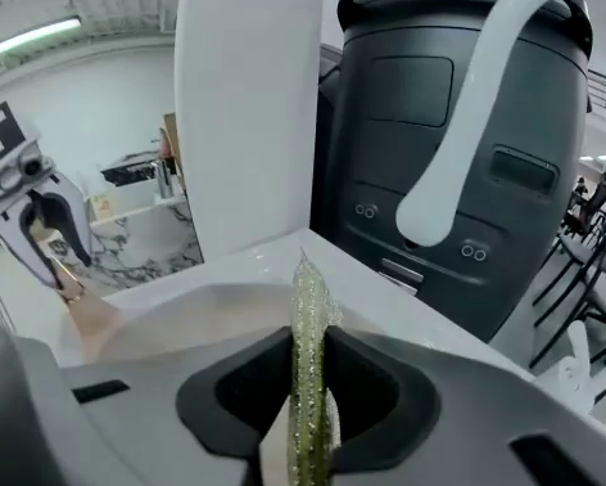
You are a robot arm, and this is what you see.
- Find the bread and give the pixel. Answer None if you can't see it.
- None
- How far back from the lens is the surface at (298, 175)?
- 39.1 cm
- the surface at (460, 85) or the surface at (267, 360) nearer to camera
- the surface at (267, 360)
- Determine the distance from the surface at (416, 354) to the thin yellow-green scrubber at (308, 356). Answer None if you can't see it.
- 16.4 cm
